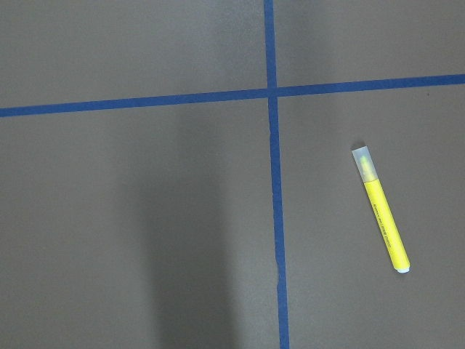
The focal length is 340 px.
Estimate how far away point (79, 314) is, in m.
0.379
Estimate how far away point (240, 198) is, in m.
0.364
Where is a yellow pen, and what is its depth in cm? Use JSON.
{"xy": [372, 183], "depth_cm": 34.1}
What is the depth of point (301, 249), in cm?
35.9
